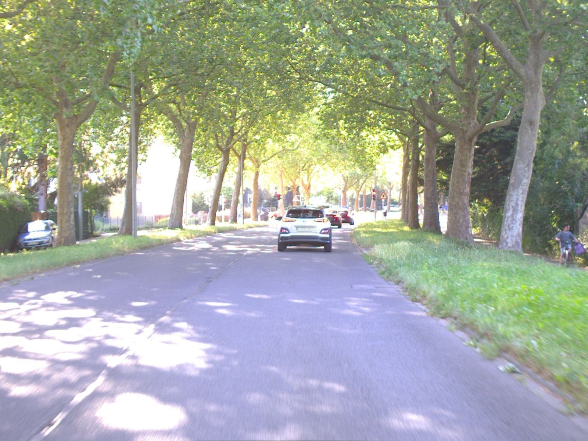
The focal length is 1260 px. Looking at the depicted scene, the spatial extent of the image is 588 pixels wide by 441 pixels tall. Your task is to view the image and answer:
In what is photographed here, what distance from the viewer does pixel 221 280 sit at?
84.8 ft

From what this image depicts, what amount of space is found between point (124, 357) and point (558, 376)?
14.0ft

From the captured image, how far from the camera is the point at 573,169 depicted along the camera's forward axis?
181 feet

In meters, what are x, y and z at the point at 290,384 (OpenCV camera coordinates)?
(-0.03, 1.38, 10.65)

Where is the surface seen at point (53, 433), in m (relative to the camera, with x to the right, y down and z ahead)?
(-1.61, 1.41, 8.40)

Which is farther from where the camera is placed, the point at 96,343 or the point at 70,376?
the point at 96,343

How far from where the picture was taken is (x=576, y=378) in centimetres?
1048

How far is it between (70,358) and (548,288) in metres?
9.16

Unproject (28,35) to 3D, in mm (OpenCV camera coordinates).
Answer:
(-7599, -5266, 35876)

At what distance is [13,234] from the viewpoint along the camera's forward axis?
5821 cm

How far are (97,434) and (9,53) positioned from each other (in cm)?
2625

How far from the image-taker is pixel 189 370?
11581mm

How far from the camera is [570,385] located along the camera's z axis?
33.9ft

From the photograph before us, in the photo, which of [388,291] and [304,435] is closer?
[304,435]

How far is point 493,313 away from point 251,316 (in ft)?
11.0

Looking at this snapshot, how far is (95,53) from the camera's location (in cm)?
3754

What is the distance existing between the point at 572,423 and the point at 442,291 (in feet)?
36.7

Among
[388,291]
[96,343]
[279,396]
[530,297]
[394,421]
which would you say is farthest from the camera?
[388,291]

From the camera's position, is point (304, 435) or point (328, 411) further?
point (328, 411)

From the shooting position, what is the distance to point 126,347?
13363 mm

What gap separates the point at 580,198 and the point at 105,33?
2383 centimetres

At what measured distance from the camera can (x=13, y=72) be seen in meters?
37.3

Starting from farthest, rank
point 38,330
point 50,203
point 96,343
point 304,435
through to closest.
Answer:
1. point 50,203
2. point 38,330
3. point 96,343
4. point 304,435
